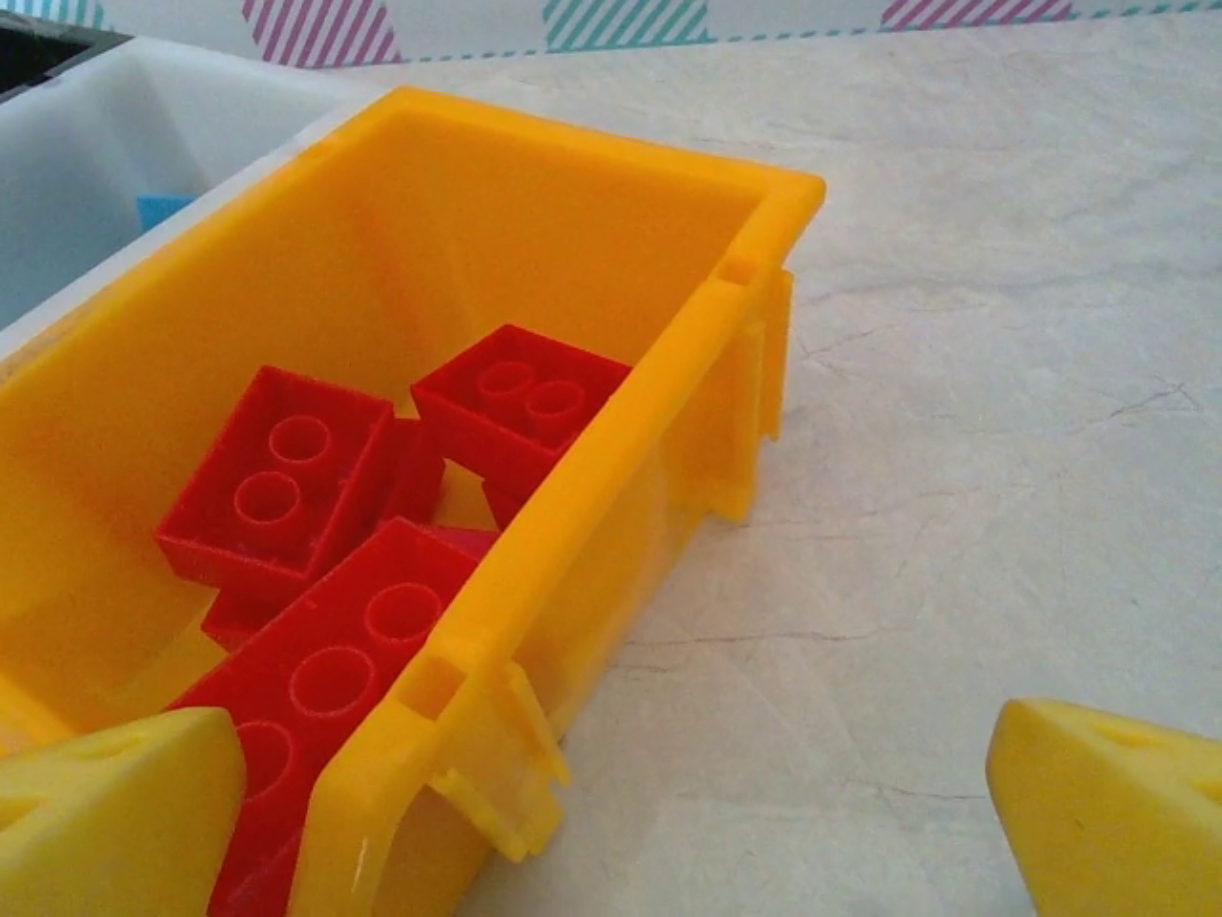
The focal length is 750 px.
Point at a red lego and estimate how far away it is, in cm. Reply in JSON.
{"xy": [287, 495], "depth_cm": 16.0}
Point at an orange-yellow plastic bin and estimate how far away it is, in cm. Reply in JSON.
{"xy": [443, 220], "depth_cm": 20.5}
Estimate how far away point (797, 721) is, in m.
0.160
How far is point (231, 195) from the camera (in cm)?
17.3
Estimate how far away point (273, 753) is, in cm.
10.9
